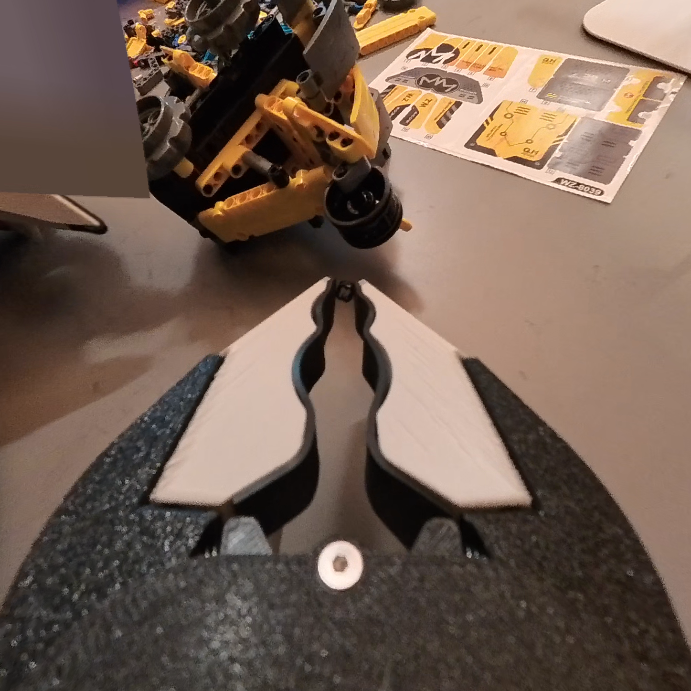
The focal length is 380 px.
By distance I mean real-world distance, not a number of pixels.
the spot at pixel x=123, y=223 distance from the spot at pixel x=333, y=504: 9 inches
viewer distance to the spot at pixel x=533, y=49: 11 inches
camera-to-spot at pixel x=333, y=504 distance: 6 inches
